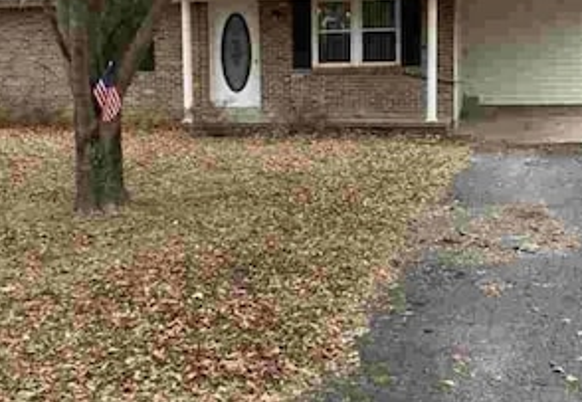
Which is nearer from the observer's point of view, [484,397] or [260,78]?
[484,397]

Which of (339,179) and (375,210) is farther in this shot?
(339,179)

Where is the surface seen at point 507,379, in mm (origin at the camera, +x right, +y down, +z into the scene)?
(1017, 832, 4271)

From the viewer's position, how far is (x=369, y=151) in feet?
39.6

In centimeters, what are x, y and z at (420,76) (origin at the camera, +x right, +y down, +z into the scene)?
(207, -201, 1406)

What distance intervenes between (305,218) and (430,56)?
6390 mm

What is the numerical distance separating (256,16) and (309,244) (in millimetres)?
8580

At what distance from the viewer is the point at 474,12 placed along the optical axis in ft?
55.1

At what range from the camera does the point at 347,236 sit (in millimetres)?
7181

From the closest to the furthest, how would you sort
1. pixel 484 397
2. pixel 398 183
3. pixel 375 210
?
pixel 484 397 < pixel 375 210 < pixel 398 183

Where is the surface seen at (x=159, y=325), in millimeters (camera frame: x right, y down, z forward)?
(-750, 703, 5016)

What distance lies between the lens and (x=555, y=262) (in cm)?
648

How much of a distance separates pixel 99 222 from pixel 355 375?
380 centimetres

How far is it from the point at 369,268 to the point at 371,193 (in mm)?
2870

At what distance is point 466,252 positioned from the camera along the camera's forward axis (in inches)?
268

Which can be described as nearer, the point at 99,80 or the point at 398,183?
the point at 99,80

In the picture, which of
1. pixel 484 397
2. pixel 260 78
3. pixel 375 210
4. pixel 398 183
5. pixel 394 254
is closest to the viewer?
pixel 484 397

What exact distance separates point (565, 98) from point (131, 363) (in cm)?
1394

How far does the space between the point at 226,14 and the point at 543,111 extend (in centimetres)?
640

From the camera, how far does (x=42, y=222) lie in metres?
7.63

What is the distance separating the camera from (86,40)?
7345 mm

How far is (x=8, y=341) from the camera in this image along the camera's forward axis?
4.75m

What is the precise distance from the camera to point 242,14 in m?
14.8
